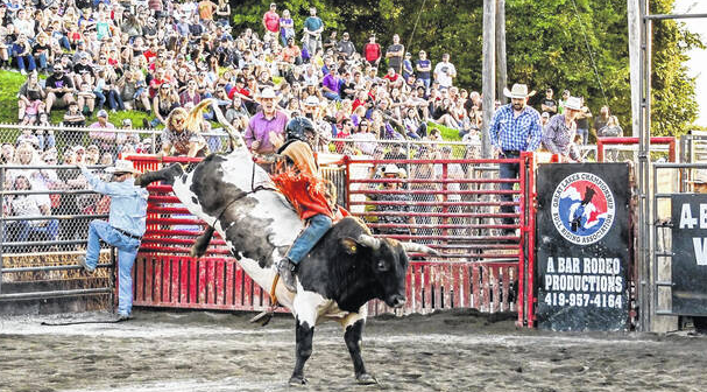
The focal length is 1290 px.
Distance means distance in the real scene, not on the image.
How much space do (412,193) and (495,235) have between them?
115cm

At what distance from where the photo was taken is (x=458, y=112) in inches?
1335

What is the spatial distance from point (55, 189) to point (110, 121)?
289 inches

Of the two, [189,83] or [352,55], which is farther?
[352,55]

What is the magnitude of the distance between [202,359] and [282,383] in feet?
5.48

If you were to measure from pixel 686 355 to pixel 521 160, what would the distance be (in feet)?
11.0

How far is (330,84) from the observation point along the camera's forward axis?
30159mm

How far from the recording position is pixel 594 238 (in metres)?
15.1

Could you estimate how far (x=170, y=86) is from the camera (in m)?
24.0

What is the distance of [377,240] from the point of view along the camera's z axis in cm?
1091

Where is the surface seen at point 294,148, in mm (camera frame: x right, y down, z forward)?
(-516, -409, 11137)

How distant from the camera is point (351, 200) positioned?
1644 centimetres

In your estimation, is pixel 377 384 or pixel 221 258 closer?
pixel 377 384

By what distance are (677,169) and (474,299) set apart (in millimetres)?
3011

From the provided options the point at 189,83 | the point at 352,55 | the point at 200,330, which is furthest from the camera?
the point at 352,55

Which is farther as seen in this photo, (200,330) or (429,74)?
(429,74)

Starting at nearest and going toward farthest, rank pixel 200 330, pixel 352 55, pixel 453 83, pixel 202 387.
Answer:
pixel 202 387
pixel 200 330
pixel 352 55
pixel 453 83

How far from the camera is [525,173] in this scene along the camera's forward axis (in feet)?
50.7

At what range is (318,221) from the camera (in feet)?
36.7

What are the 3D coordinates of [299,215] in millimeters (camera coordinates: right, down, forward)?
(-473, 169, 11330)

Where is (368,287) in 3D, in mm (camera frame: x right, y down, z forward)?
(126, 770, 10895)

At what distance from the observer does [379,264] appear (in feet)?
35.5

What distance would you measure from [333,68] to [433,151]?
6977 millimetres
